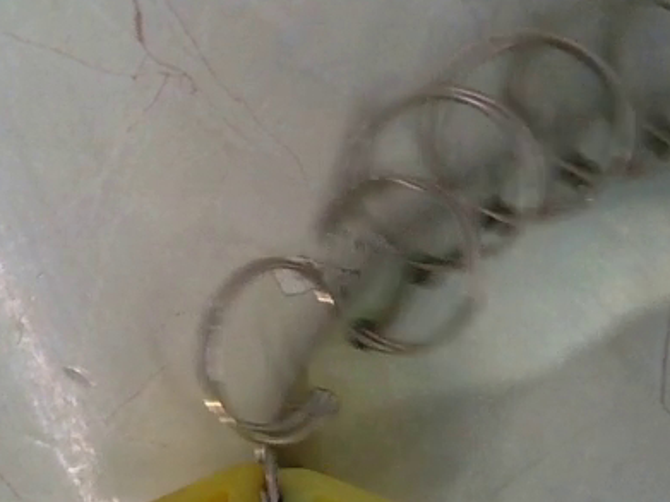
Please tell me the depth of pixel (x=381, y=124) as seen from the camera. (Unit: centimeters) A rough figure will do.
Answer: 9cm
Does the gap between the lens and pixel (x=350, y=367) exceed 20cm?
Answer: No
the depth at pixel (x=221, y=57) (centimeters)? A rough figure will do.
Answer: 9cm
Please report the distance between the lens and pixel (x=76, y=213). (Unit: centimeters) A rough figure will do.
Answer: 9cm
